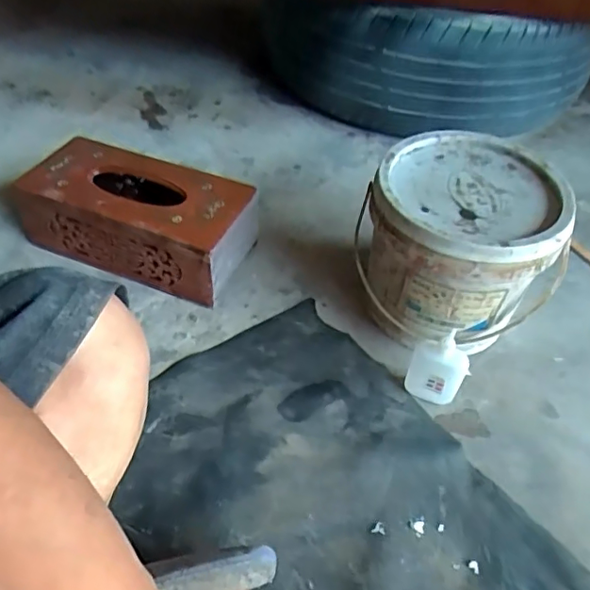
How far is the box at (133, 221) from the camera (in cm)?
67.4
